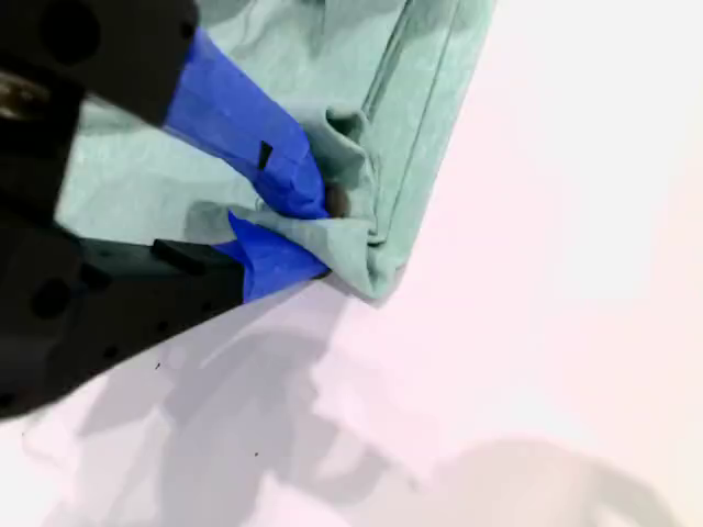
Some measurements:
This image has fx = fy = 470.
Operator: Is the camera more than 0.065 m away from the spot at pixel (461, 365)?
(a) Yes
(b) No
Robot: a
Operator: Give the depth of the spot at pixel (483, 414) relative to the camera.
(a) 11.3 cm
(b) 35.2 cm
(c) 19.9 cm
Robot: a
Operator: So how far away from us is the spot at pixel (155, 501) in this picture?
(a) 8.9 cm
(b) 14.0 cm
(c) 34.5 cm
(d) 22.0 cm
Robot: b
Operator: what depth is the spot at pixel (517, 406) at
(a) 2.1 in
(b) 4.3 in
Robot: b
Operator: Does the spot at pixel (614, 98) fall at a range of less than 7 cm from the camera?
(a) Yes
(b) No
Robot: b
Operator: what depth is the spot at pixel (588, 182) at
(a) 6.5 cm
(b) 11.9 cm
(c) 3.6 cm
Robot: b
